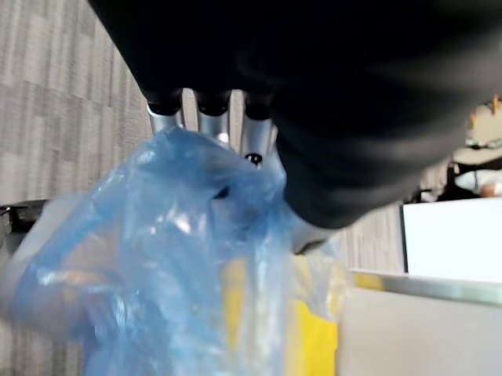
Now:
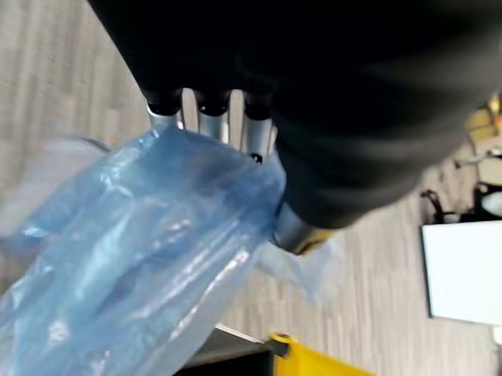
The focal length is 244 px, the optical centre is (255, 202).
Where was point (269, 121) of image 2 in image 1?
on the gripper
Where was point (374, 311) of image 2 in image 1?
[363, 272]
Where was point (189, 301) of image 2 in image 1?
hidden
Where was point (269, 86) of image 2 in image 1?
on the gripper
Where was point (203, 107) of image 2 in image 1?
on the gripper
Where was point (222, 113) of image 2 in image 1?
on the gripper
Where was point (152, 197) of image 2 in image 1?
hidden
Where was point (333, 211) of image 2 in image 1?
on the gripper
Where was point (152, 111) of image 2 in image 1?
on the gripper
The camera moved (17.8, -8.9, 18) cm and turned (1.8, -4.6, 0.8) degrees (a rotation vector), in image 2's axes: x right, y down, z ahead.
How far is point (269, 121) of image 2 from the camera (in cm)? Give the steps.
Match in image 1: it moves with the camera, so can't triangulate
Depth by eye ≈ 11.7 cm
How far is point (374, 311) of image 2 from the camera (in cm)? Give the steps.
Match in image 1: (363, 272)
Lens distortion: small
Corrected for the turn = (363, 272) rotated by (-1.8, 4.6, -0.8) degrees = (390, 282)
Shift in y = 282 - 311 = -29 px
Pixels from centre = 282 - 202 = 80 px
Depth = (focal length · move down - pixels from centre · move ahead) / shift = (244 · (-8.9) - 80 · 18) / (-29) = (-2171.6 - 1440) / (-29) = -3611.6 / (-29) = 124.5 cm
